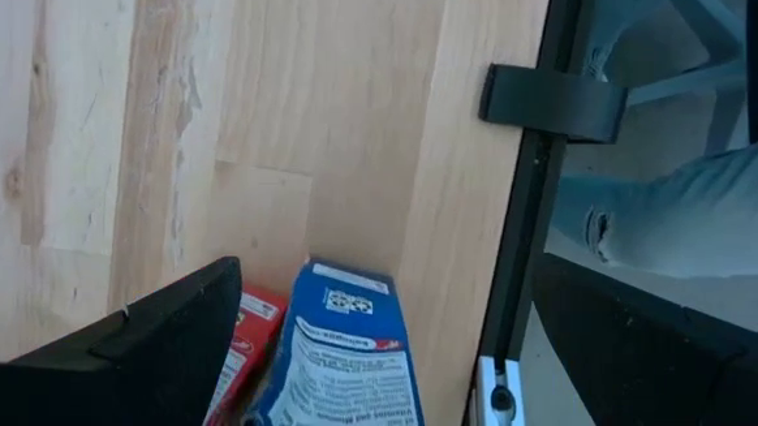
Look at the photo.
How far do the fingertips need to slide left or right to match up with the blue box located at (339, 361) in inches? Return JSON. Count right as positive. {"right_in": -0.5}
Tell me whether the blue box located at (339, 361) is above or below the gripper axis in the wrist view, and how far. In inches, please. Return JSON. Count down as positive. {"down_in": 1.2}
